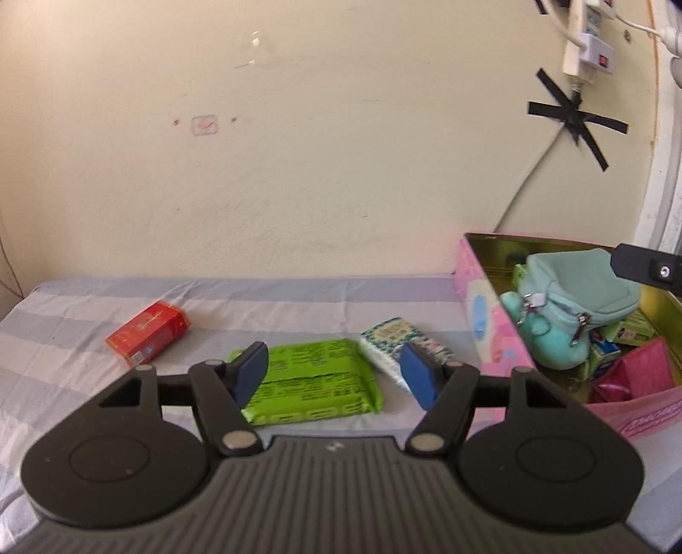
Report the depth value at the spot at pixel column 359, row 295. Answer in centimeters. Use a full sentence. In camera coordinates, the spot at pixel column 359, row 295 has a depth of 39.8 centimeters.
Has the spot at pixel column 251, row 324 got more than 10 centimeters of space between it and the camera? yes
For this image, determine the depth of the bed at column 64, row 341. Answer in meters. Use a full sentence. From the lens, the bed at column 64, row 341 is about 0.298 meters away.
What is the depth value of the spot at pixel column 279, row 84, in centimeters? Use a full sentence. The range from the camera to the spot at pixel column 279, row 84 is 31.7 centimeters.
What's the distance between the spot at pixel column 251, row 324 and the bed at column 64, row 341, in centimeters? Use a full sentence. The Euclidean distance from the spot at pixel column 251, row 324 to the bed at column 64, row 341 measures 26.4 centimeters.
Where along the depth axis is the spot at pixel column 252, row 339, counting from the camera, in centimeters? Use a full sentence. The distance from the camera to the spot at pixel column 252, row 339 is 32.5 centimeters.
